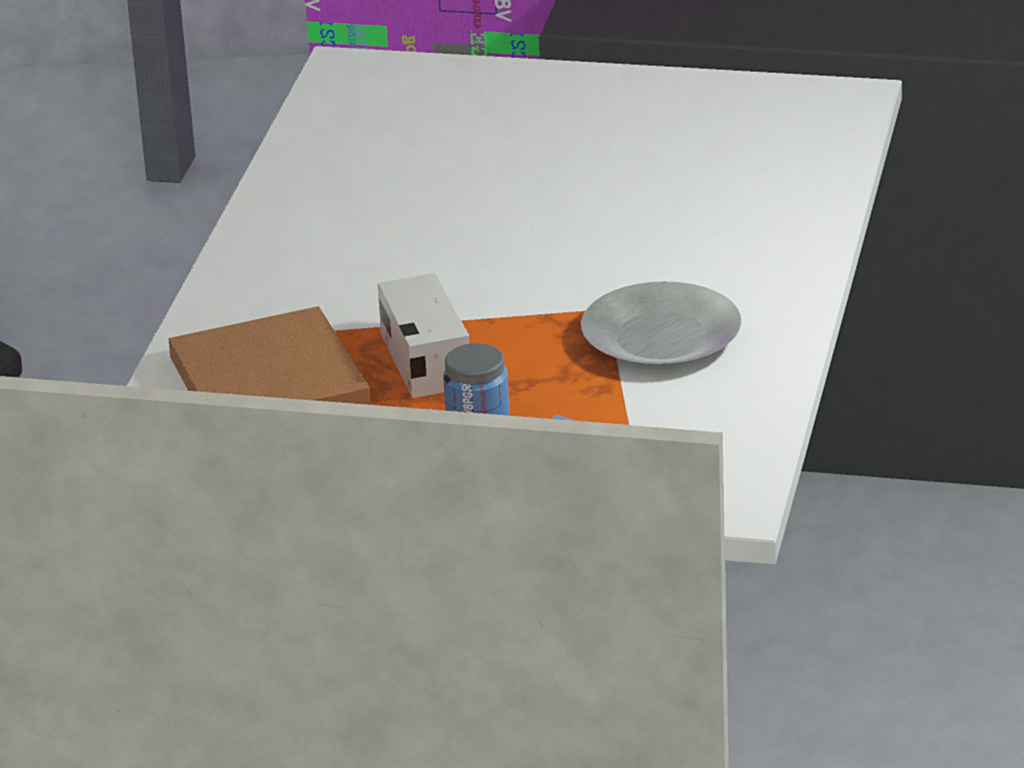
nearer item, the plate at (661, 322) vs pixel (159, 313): the plate at (661, 322)
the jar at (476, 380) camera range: 395cm
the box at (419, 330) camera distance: 408cm
